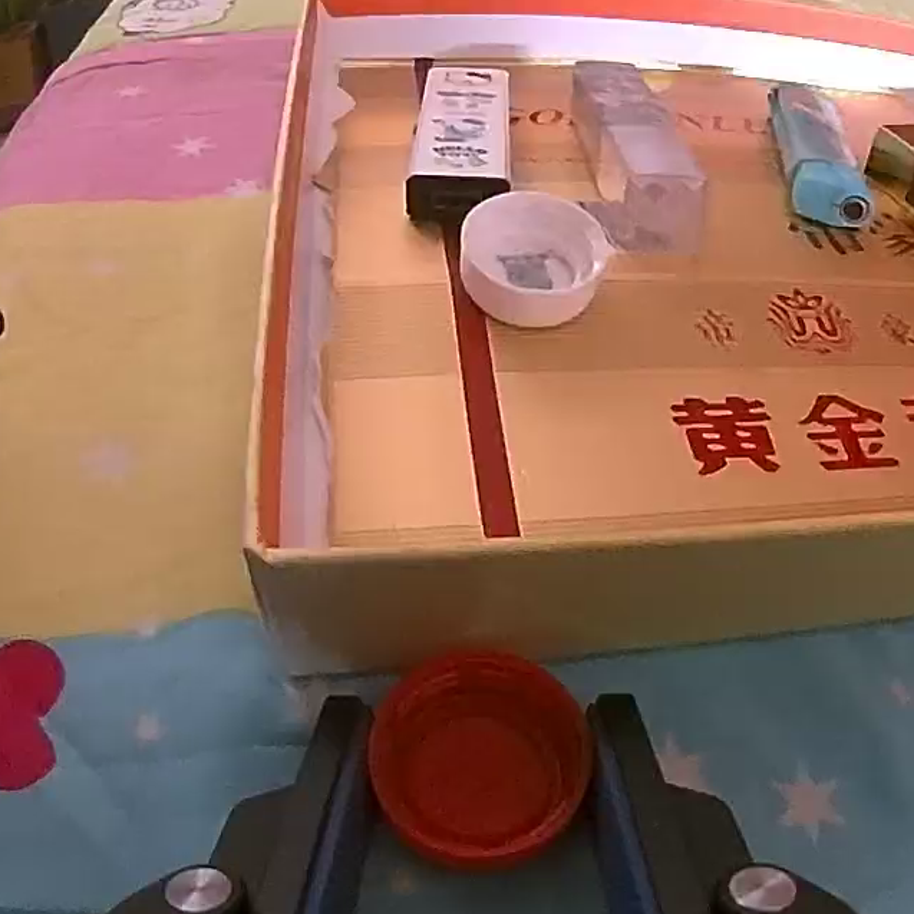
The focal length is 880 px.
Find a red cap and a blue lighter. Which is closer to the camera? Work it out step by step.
Red cap: at (477, 756), depth ≈ 11.7 cm
Blue lighter: at (809, 158), depth ≈ 21.6 cm
Depths: 11.7 < 21.6
Answer: red cap
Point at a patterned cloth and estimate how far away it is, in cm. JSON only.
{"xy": [853, 784], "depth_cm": 12.5}
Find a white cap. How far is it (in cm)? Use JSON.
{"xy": [534, 256], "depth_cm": 18.1}
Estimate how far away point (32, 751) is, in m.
0.118
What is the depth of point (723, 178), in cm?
22.7
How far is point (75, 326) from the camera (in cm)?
17.7
